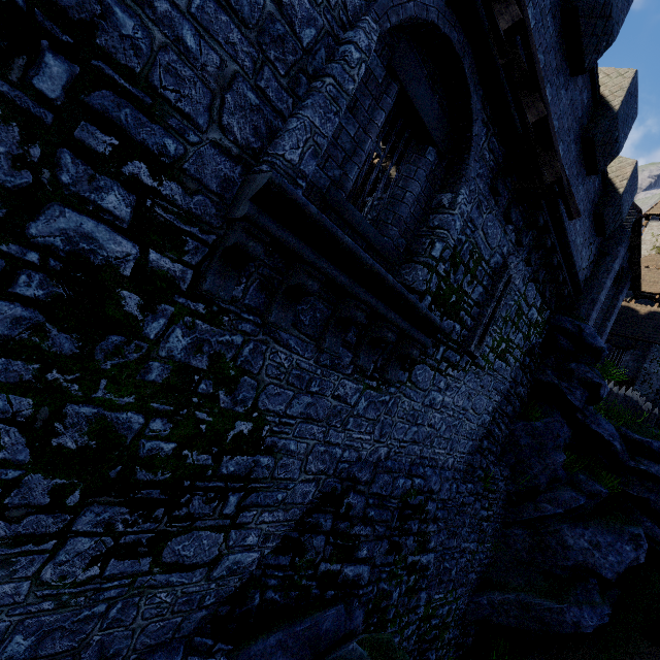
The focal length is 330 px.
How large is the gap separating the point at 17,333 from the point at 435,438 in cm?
811

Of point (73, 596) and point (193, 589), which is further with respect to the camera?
point (193, 589)

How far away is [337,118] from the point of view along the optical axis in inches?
153

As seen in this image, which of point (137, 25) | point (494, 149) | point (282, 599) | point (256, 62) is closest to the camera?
point (137, 25)

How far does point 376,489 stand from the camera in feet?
21.8

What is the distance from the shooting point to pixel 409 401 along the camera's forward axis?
23.0 ft

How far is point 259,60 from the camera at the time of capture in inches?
132

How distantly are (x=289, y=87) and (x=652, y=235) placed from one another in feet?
144

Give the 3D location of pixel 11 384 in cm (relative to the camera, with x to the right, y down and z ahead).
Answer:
(-272, 46, 282)

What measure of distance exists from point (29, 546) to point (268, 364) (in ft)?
9.67

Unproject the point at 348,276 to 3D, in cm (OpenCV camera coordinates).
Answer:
(24, -70, 436)

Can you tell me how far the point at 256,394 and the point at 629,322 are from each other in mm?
27564

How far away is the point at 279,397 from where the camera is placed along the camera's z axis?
4.73 meters

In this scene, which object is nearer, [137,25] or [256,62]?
[137,25]

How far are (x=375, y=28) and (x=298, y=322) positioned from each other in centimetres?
373

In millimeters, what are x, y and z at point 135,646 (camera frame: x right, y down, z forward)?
(-2550, 4146, 4328)

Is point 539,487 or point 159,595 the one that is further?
point 539,487

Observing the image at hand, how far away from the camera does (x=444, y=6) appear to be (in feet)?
15.1

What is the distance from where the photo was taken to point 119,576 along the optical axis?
392 centimetres

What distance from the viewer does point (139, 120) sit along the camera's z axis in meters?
2.88

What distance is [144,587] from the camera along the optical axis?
13.7ft

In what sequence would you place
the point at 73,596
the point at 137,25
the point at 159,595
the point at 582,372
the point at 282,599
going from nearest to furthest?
the point at 137,25
the point at 73,596
the point at 159,595
the point at 282,599
the point at 582,372

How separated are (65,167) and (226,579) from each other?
223 inches
